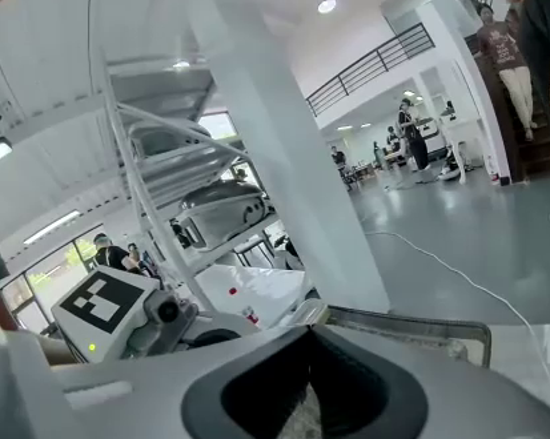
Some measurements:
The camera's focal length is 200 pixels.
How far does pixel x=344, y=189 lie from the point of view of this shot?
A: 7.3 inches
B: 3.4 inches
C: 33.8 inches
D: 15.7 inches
C
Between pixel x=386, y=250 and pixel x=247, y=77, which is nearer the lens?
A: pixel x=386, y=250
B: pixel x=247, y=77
B
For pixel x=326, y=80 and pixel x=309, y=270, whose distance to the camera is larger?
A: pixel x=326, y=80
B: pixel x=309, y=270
A
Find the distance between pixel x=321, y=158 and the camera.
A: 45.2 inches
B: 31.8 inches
B
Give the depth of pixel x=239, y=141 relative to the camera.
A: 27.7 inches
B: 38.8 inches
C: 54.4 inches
B
